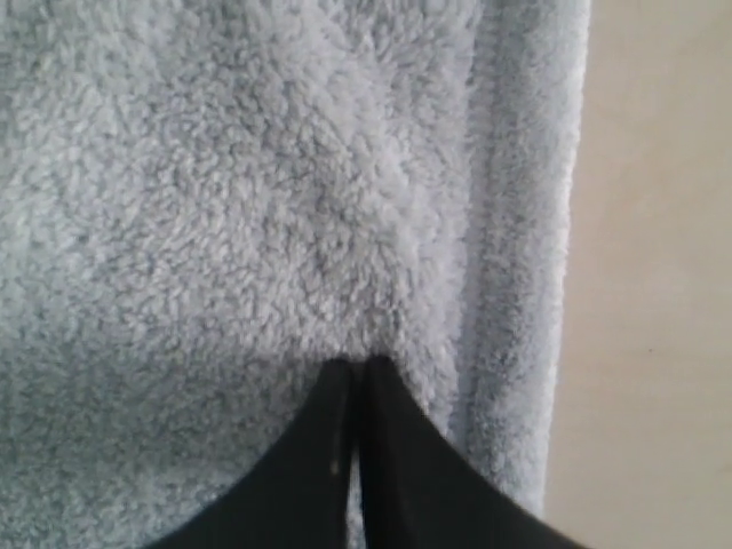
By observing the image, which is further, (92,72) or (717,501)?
(717,501)

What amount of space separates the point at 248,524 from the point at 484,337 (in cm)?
7.0

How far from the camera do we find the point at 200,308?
0.376 ft

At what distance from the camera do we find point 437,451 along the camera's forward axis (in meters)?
0.082

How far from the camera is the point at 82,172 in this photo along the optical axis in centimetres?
11.1

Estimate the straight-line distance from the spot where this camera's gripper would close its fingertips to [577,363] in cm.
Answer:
4.8

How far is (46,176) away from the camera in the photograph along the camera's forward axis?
11.0cm

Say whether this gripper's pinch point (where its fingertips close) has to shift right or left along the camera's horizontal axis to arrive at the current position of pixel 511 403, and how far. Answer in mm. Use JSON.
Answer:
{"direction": "right", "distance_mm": 32}

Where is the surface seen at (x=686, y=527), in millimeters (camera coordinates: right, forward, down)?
(74, 131, 64)

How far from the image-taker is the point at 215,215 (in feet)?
0.370

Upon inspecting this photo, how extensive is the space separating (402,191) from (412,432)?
0.160ft

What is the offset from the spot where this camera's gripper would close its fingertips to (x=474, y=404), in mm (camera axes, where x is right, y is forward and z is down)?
(24, 0, 1)

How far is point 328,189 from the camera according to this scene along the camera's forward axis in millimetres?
112

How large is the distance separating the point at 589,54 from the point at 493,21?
21 millimetres

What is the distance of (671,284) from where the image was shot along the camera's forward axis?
4.84 inches

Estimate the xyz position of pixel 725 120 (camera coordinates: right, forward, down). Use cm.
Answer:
(7.6, 11.9, -2.8)

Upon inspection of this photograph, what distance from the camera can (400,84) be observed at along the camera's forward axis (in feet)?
0.372

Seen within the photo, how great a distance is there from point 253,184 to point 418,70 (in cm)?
4.0

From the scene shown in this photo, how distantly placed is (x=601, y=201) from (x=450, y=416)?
5.6cm

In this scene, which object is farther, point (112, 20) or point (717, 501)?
point (717, 501)

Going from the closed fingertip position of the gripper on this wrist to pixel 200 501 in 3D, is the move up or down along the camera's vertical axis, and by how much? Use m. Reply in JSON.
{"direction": "down", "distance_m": 0.020}

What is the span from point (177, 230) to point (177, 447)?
45mm

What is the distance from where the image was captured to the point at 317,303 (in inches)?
4.54

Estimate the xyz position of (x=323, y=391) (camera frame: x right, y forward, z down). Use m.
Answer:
(-0.007, 0.099, 0.025)
